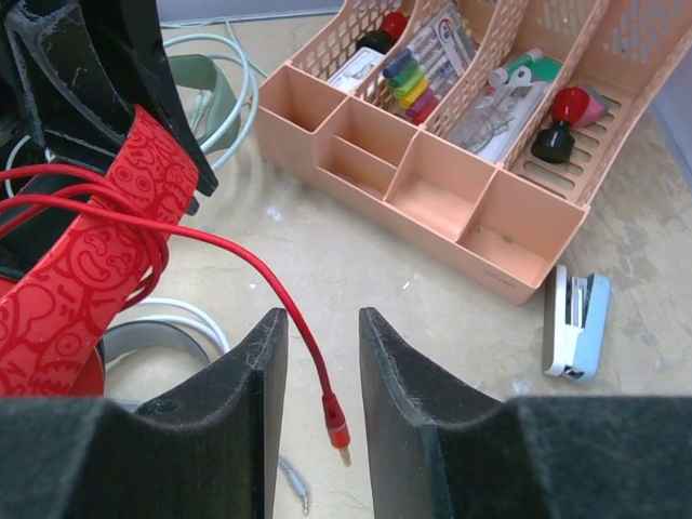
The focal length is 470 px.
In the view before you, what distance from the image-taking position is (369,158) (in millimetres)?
466

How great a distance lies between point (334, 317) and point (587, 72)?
0.43 metres

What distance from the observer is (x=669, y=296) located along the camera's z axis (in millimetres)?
462

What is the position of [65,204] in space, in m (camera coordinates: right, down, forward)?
(-0.087, -0.017, 0.141)

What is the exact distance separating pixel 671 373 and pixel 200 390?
47.6 centimetres

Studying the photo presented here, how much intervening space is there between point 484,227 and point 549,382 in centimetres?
16.3

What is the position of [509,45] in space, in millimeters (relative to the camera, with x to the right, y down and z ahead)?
(198, -259, 578)

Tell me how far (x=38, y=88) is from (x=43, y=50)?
0.100 feet

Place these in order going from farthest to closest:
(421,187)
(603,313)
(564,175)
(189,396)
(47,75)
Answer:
1. (564,175)
2. (421,187)
3. (603,313)
4. (47,75)
5. (189,396)

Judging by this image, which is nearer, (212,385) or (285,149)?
(212,385)

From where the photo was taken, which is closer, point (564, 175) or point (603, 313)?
point (603, 313)

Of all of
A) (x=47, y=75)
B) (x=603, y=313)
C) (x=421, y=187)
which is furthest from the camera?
(x=421, y=187)

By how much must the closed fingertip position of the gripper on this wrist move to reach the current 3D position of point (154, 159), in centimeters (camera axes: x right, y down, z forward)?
(-6.4, -5.5, 2.4)

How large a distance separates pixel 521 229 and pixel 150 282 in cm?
38.8

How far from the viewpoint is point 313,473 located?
38.7cm

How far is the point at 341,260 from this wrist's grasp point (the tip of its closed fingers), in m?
0.33

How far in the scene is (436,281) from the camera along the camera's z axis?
0.47m

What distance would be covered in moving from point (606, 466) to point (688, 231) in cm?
57.5

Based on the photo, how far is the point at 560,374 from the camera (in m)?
0.41

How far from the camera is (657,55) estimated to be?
0.52 meters

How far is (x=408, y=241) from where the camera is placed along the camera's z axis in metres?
0.49

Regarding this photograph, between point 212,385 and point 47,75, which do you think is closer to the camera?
point 212,385

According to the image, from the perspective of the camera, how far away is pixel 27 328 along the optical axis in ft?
0.42

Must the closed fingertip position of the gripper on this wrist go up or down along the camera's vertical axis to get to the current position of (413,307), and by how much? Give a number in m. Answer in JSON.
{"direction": "down", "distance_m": 0.029}

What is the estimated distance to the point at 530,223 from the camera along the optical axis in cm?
44.9

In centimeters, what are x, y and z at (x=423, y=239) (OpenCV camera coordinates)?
(7.5, -1.9, 46.5)

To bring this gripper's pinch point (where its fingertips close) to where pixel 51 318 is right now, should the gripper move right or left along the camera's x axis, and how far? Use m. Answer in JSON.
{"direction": "left", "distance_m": 0.079}
